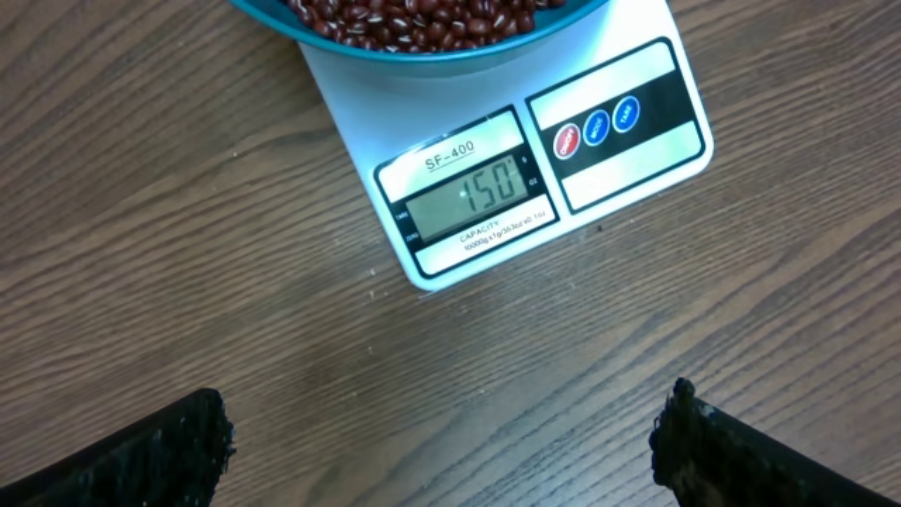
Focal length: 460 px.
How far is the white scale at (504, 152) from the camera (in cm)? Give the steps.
True size ≈ 15.2 cm
Opposite edges: (360, 173), (677, 32)
Apparent size = √((677 − 360)² + (173 − 32)²) = 347 px
Depth = focal length × true size ÷ apparent size = 460 × 15.2 ÷ 347 = 20.1 cm
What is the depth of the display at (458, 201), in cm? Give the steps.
True size ≈ 5.2 cm
Opposite edges: (414, 221), (520, 174)
Apparent size = √((520 − 414)² + (221 − 174)²) = 116 px
Depth = focal length × true size ÷ apparent size = 460 × 5.2 ÷ 116 = 20.6 cm
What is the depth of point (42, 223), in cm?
22.2
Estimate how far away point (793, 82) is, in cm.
22.0
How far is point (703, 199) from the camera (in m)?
0.223
